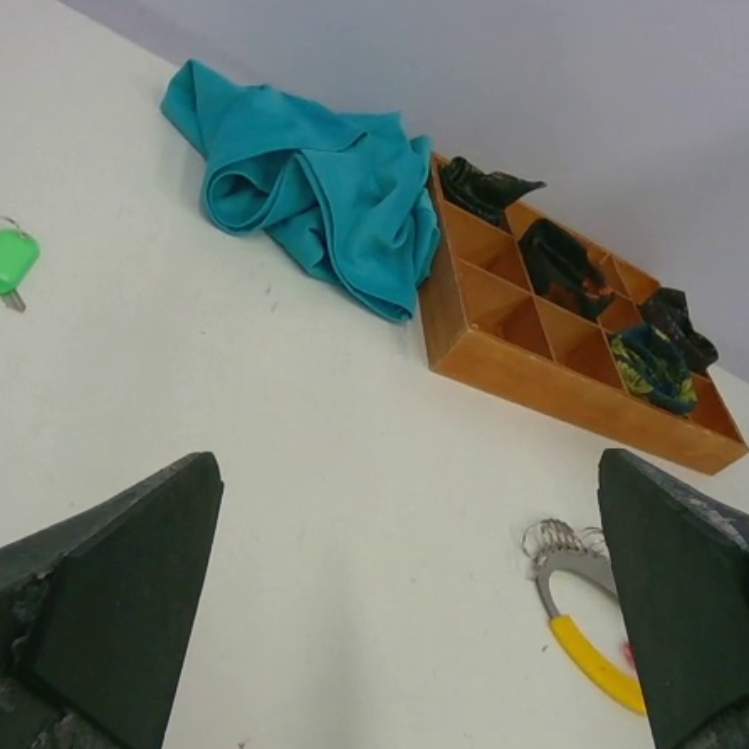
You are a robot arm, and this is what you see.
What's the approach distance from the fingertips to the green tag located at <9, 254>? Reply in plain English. Along the gripper's pointing direction, the green tag located at <9, 254> lies ahead of the fingertips by 18.7 centimetres.
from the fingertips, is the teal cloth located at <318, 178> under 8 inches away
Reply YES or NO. NO
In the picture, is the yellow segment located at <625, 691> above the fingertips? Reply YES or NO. NO.
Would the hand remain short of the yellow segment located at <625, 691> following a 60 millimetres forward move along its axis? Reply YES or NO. NO
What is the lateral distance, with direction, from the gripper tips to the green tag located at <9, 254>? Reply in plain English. With respect to the gripper tips, the lateral displacement of the green tag located at <9, 254> is 20.8 centimetres left.
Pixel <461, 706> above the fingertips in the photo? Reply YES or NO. NO.
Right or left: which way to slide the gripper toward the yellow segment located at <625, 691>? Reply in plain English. To center on the yellow segment located at <625, 691>, the arm must translate right.
